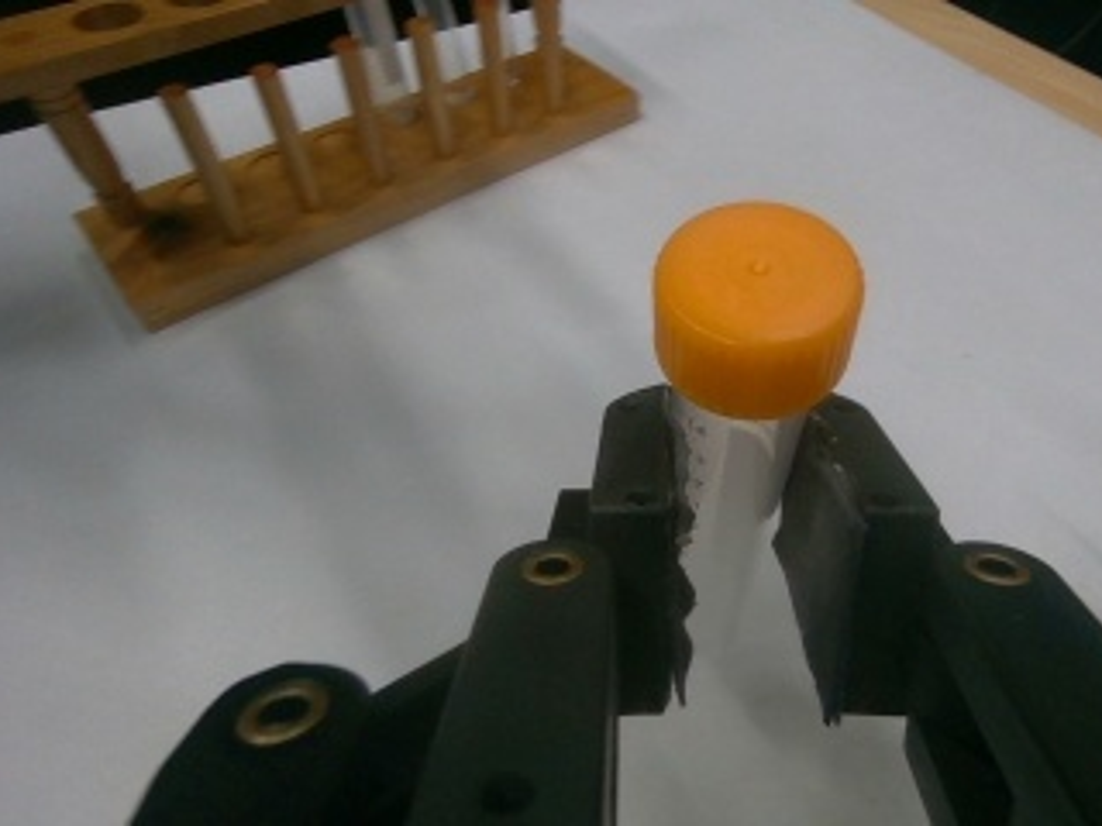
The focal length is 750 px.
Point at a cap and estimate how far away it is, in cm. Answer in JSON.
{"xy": [755, 277], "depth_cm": 5.8}
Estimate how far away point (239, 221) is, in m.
0.285
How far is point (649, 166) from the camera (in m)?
0.354
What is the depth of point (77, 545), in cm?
22.1
